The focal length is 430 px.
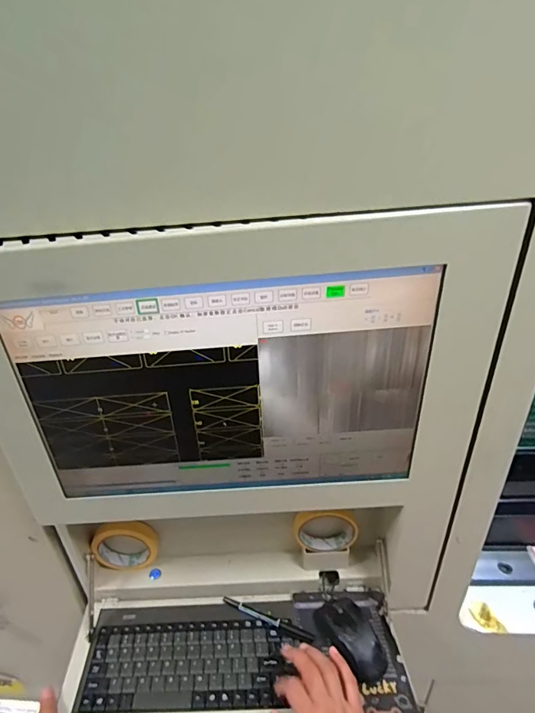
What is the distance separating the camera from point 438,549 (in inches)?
22.48

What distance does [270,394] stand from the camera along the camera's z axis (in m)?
0.442

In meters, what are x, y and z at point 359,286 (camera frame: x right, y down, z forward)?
(0.080, -0.061, 0.395)

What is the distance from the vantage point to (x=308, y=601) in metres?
0.621

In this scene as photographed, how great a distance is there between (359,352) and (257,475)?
0.186 meters

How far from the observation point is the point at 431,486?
20.34 inches

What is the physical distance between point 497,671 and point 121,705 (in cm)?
64.1

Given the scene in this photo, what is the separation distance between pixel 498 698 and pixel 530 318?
0.767m

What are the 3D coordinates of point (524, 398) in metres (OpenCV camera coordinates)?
(0.258, 0.044, 0.458)

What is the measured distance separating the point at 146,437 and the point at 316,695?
34.5 cm

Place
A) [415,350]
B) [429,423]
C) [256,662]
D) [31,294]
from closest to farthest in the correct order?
[31,294] → [415,350] → [429,423] → [256,662]

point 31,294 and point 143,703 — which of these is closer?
point 31,294

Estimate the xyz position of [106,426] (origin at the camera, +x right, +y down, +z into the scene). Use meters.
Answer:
(-0.175, 0.077, 0.447)

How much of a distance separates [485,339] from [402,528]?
10.44 inches

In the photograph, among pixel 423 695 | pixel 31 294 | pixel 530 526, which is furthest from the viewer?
pixel 530 526

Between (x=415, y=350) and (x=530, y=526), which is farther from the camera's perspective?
(x=530, y=526)

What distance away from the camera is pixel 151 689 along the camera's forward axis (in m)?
0.516

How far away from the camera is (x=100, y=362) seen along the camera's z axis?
0.411 metres

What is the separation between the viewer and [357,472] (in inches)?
19.66

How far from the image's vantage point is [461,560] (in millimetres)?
580

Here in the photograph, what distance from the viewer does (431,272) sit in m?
0.392

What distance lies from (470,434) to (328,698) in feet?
1.084

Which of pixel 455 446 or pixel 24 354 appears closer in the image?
pixel 24 354
